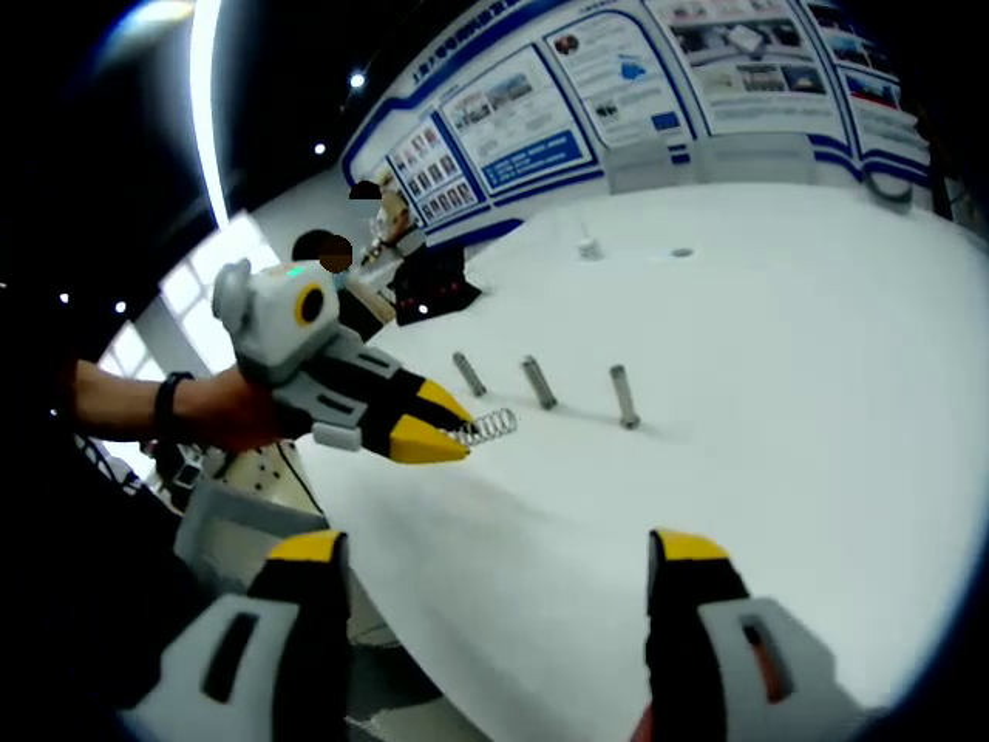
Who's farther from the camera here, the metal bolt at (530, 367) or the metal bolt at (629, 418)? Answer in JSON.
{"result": "metal bolt at (530, 367)"}
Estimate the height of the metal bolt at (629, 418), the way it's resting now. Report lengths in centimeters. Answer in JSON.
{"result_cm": 5.5}
